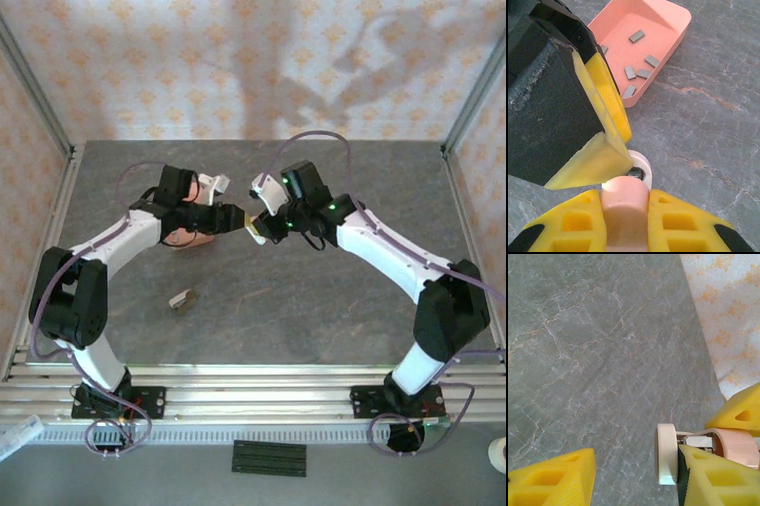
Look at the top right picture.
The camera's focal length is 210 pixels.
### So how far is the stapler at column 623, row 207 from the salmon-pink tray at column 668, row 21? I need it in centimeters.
About 34.5 cm

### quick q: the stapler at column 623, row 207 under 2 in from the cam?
No

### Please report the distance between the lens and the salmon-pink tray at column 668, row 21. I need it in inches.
About 13.6 in

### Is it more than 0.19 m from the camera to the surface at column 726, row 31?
Yes

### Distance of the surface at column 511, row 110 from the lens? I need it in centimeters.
About 7.1 cm

